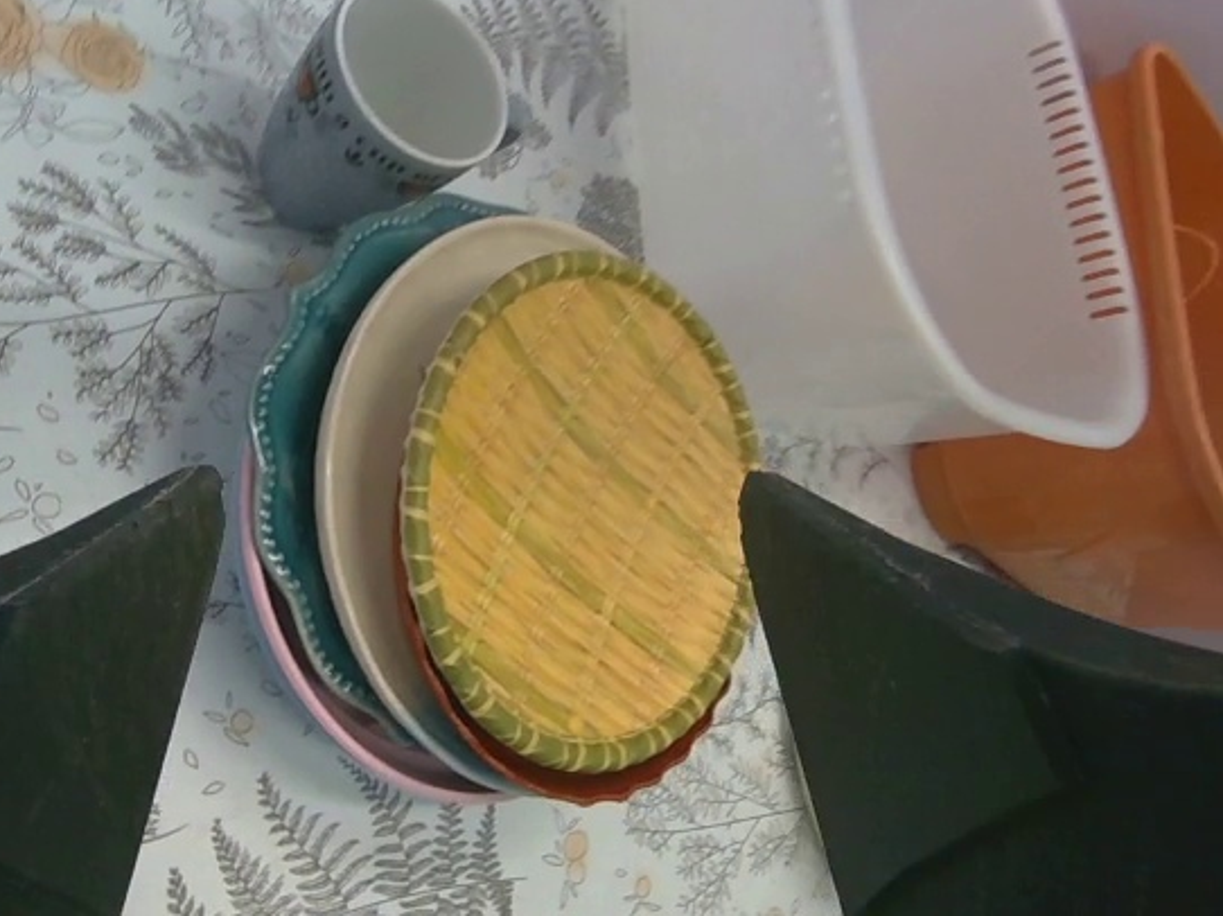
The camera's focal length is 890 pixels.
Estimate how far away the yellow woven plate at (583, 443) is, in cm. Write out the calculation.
True span ≈ 17.1 cm
Edge pixels: (574, 770), (582, 253)
Span in pixels = √((582 - 574)² + (770 - 253)²) = 517 px
Depth = focal length · true span / span in pixels = 890 · 17.1 / 517 = 29.4 cm
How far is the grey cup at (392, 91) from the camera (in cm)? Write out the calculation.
True span ≈ 9.4 cm
Edge pixels: (259, 158), (487, 44)
Span in pixels = √((487 - 259)² + (158 - 44)²) = 255 px
Depth = focal length · true span / span in pixels = 890 · 9.4 / 255 = 32.8 cm
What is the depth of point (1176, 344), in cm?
47.3
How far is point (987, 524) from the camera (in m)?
0.568
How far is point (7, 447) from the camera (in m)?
0.270
